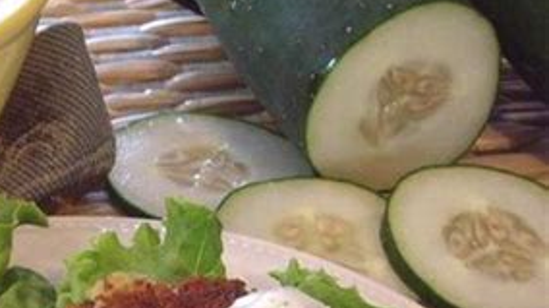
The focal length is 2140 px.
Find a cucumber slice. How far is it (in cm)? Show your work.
Location: (196, 159)
Edge pixels: (111, 171), (298, 152)
Span in the image = √((298 - 111)² + (171 - 152)²) = 188 px
Real span ≈ 5.4 cm
Depth = focal length · real span / span in the image = 2140 · 5.4 / 188 = 61.5 cm
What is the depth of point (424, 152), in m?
0.61
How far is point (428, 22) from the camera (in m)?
0.59
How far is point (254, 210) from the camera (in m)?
0.58
